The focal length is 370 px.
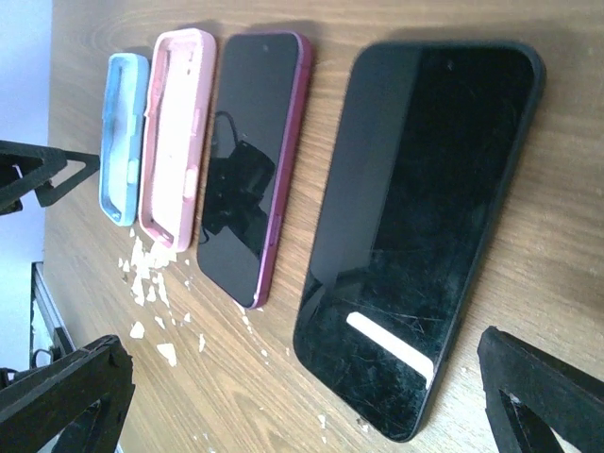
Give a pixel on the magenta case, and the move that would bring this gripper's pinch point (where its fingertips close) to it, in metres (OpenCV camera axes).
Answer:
[247, 160], offset (-0.031, -0.069, 0.105)

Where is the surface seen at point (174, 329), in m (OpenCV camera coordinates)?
(-0.103, 0.081, 0.292)

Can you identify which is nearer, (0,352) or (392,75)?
(392,75)

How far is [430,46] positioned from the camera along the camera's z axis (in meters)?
0.125

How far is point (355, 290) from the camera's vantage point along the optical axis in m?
0.153

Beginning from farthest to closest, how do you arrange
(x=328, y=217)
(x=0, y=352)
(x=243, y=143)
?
(x=0, y=352), (x=243, y=143), (x=328, y=217)

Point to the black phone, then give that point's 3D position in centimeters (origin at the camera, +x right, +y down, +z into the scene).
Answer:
[415,236], at (4.0, 0.3, 13.3)

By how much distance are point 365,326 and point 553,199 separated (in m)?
0.080

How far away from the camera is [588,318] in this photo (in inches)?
4.11

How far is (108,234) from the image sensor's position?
400mm

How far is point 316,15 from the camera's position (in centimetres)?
17.4

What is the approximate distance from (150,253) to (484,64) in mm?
290

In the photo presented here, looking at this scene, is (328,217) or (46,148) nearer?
(328,217)

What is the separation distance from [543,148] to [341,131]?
73 millimetres

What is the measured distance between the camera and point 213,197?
228 mm

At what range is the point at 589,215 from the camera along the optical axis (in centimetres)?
10.4

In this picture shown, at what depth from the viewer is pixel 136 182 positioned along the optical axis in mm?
329

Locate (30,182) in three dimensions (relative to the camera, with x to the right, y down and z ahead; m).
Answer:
(-0.219, -0.036, 0.293)

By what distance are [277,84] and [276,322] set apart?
0.124m
